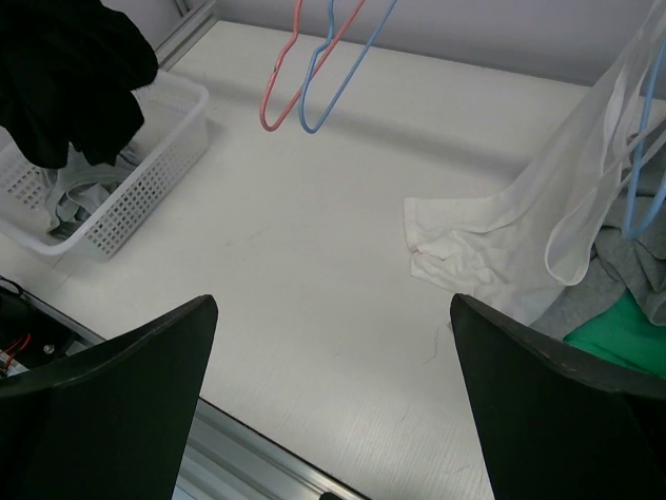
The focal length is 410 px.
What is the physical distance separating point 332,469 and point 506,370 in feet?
1.357

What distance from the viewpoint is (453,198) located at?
2.006ft

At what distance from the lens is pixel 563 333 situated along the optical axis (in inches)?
17.41

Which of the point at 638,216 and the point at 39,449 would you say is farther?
the point at 638,216

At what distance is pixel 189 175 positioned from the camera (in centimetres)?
72.0

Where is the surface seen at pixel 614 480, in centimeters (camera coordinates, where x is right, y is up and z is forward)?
(4.5, -3.7, 6.5)

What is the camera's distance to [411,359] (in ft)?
1.644

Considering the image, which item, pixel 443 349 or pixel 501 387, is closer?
pixel 501 387

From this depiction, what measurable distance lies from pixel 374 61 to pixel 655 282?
612 millimetres

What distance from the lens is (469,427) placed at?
45.3 centimetres

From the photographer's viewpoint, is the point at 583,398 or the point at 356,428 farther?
the point at 356,428

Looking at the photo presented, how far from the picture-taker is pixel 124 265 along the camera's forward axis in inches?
25.24

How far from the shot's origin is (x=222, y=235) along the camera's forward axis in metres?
0.641

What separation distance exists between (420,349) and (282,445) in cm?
20.0

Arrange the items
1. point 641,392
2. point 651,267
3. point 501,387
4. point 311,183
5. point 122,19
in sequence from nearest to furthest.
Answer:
point 641,392
point 501,387
point 651,267
point 122,19
point 311,183

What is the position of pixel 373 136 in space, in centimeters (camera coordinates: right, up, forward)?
(6.9, 19.2, 70.0)

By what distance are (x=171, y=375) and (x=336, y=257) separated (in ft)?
1.580

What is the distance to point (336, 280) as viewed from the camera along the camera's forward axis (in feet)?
1.875

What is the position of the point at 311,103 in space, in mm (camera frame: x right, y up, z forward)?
(-40, 271, 766)

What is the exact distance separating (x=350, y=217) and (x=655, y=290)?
0.378 metres

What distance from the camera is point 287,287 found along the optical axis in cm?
57.8

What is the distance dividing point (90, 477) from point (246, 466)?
0.444 meters

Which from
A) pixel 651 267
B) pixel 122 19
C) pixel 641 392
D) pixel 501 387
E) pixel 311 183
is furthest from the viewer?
pixel 311 183
